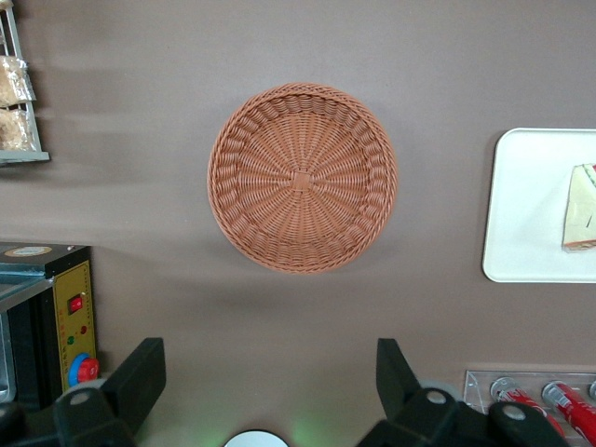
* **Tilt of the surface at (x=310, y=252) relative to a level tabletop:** 45°
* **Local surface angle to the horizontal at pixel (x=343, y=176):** 1°
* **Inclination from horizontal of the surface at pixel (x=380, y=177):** 57°
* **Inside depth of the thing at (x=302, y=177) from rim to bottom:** 4.6 centimetres
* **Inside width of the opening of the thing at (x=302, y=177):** 27.8 centimetres
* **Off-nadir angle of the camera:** 10°
